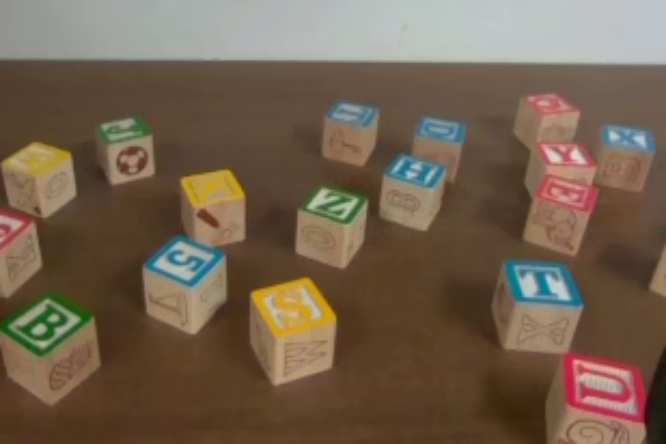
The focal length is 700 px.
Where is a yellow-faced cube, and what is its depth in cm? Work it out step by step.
Position in the image: (39, 179)
Endpoints: (32, 145), (47, 215)
Size in pixels = √((47 - 32)² + (215 - 145)²) = 72 px
True size ≈ 4.3 cm
Depth = focal length × true size / size in pixels = 700 × 4.3 / 72 = 41.8 cm
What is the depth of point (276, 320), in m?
0.31
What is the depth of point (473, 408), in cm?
30.3
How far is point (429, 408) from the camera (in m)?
0.30
